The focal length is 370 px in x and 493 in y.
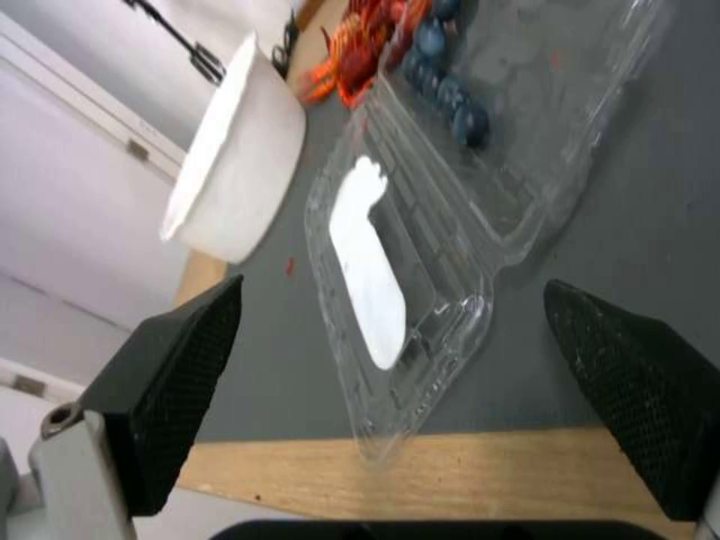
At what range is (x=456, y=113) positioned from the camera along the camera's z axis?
21.2 centimetres

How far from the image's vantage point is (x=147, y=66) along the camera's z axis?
90.1cm

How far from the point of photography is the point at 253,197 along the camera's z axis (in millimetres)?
408

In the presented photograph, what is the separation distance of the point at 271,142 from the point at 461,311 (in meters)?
0.29

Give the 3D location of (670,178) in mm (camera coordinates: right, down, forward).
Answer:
(113, -26, 134)

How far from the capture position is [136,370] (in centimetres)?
7.3

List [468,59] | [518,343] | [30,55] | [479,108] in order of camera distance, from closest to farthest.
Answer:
[518,343] → [479,108] → [468,59] → [30,55]

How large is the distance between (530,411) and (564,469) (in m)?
0.02

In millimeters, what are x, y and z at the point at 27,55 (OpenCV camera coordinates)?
(-673, -328, 734)

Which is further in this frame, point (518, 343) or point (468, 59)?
point (468, 59)

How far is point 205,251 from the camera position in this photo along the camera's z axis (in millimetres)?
452

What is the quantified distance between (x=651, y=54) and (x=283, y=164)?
0.34 metres

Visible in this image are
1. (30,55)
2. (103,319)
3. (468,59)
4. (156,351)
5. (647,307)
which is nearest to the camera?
(156,351)

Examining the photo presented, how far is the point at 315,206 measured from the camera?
0.36m

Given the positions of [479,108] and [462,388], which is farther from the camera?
[479,108]

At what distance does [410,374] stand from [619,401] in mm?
117

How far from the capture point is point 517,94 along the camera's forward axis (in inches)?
8.10

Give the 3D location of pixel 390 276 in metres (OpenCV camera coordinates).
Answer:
(0.016, 0.002, 0.202)

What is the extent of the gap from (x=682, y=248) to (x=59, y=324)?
116.7cm

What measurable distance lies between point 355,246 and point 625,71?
151 mm

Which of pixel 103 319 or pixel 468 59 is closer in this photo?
pixel 468 59

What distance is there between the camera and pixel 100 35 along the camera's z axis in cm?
85.9

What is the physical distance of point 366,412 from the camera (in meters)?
0.22
